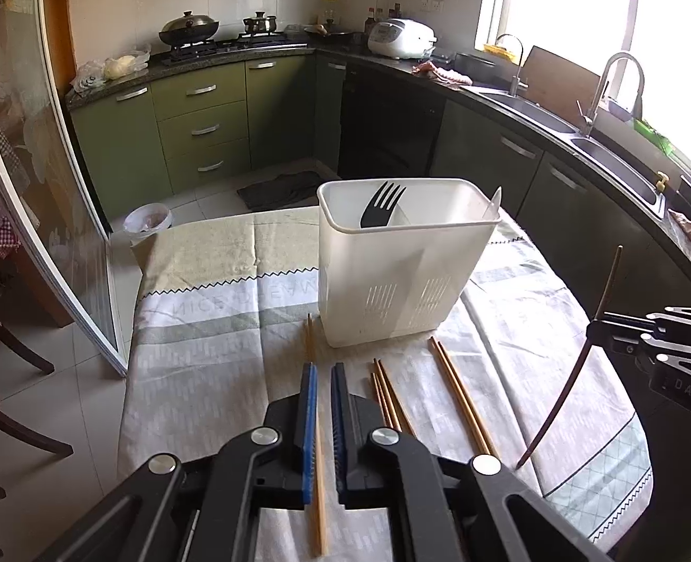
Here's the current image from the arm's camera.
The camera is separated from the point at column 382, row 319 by 30.5 cm.
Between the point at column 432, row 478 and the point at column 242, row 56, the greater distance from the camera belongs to the point at column 242, row 56.
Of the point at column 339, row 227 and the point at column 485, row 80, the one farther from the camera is the point at column 485, row 80.
